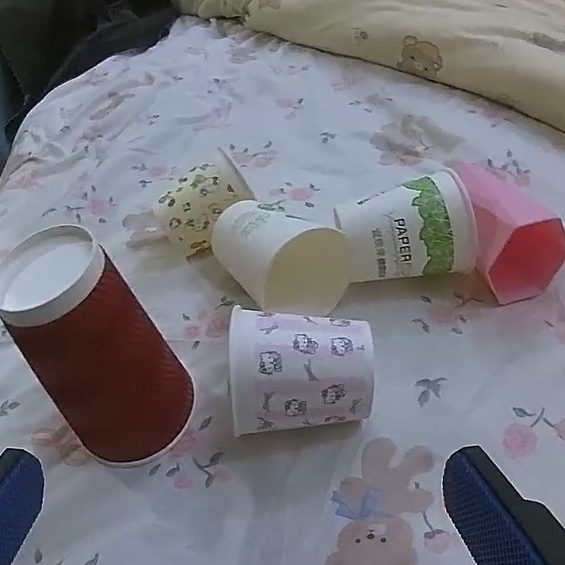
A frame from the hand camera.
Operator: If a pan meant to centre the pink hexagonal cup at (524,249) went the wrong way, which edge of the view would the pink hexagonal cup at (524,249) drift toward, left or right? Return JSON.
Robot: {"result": "right"}
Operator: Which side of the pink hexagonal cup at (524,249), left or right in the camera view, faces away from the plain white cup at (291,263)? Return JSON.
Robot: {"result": "right"}
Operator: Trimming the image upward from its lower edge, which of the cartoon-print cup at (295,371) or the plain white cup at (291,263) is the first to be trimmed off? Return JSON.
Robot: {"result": "the cartoon-print cup"}
